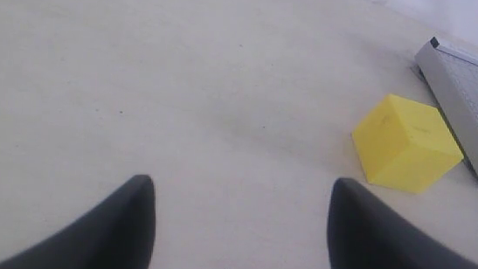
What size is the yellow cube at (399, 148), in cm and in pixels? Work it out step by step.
Actual span ≈ 9.1 cm
Opposite edges: (366, 175), (440, 115)
Apparent span = √((440 - 366)² + (175 - 115)²) = 95 px
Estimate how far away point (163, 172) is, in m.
0.303
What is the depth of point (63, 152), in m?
0.281
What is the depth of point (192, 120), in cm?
34.8
